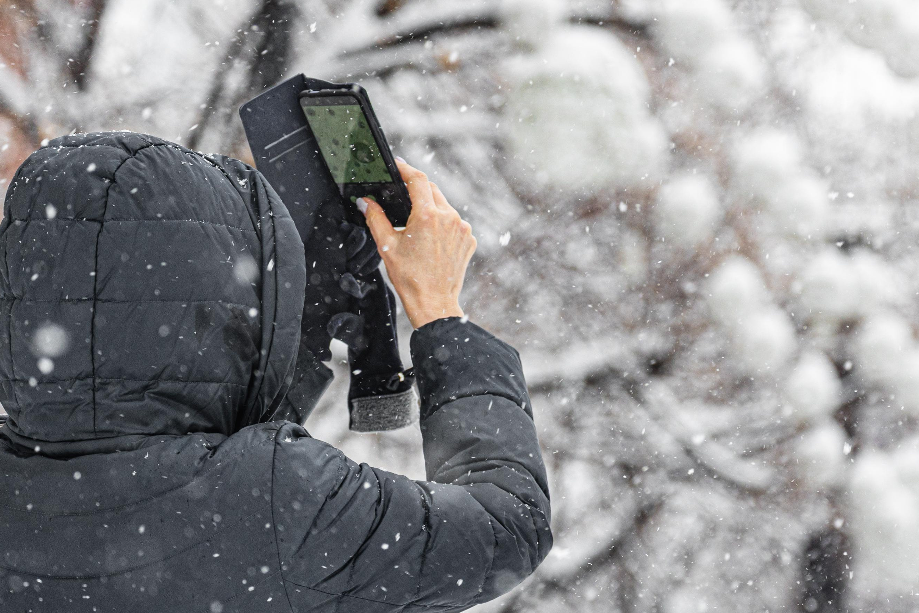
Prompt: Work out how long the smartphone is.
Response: 17.2 centimetres.

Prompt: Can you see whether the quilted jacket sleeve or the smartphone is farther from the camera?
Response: The smartphone.

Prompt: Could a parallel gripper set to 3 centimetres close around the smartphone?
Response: No.

